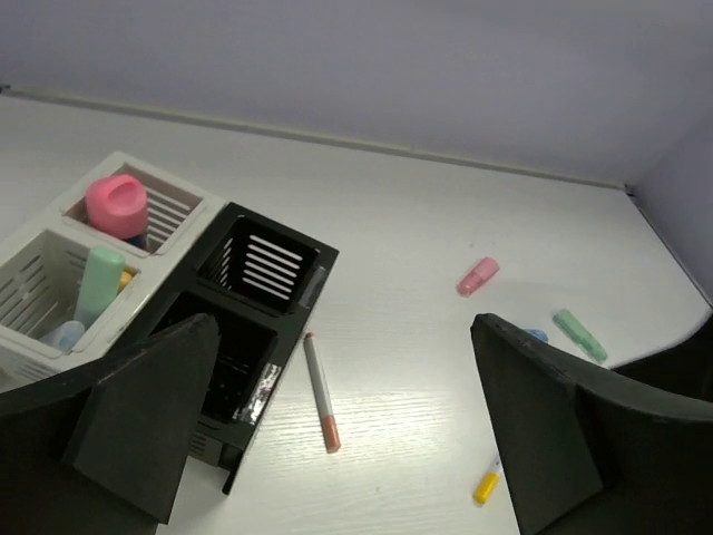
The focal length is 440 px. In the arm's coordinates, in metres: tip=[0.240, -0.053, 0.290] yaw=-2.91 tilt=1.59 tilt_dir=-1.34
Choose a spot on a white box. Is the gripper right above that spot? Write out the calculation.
White box: at (45, 279)
Spot straight below the gripper: (252, 508)
Error right in the image ≈ -0.186 m
Error up in the image ≈ 0.126 m
Image right, in the arm's axes = (cos(yaw), sin(yaw)) = (cos(-2.91), sin(-2.91)) = (-0.973, -0.230)
Image up, in the arm's axes = (-sin(yaw), cos(yaw)) = (0.230, -0.973)
Move = error right · image right + error up · image up = -0.186 · (-0.973, -0.230) + 0.126 · (0.230, -0.973) = (0.210, -0.080) m
Target = tip + move = (0.240, -0.053) + (0.210, -0.080) = (0.450, -0.133) m
Distance to move = √(0.210² + (-0.080)²) = 0.225 m
Lined up (within 0.02 m)? 0.225 ≥ 0.02, so no
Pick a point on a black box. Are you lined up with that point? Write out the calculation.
Black box: at (251, 307)
Spot straight below the gripper: (252, 508)
Error right in the image ≈ -0.031 m
Error up in the image ≈ 0.105 m
Image right, in the arm's axes = (cos(yaw), sin(yaw)) = (cos(-2.91), sin(-2.91)) = (-0.973, -0.230)
Image up, in the arm's axes = (-sin(yaw), cos(yaw)) = (0.230, -0.973)
Move = error right · image right + error up · image up = -0.031 · (-0.973, -0.230) + 0.105 · (0.230, -0.973) = (0.054, -0.095) m
Target = tip + move = (0.240, -0.053) + (0.054, -0.095) = (0.294, -0.148) m
Distance to move = √(0.054² + (-0.095)²) = 0.109 m
Lined up (within 0.02 m)? 0.109 ≥ 0.02, so no
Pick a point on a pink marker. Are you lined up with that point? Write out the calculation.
Pink marker: at (117, 205)
Spot straight below the gripper: (252, 508)
Error right in the image ≈ -0.139 m
Error up in the image ≈ 0.161 m
Image right, in the arm's axes = (cos(yaw), sin(yaw)) = (cos(-2.91), sin(-2.91)) = (-0.973, -0.230)
Image up, in the arm's axes = (-sin(yaw), cos(yaw)) = (0.230, -0.973)
Move = error right · image right + error up · image up = -0.139 · (-0.973, -0.230) + 0.161 · (0.230, -0.973) = (0.172, -0.125) m
Target = tip + move = (0.240, -0.053) + (0.172, -0.125) = (0.412, -0.178) m
Distance to move = √(0.172² + (-0.125)²) = 0.213 m
Lined up (within 0.02 m)? 0.213 ≥ 0.02, so no
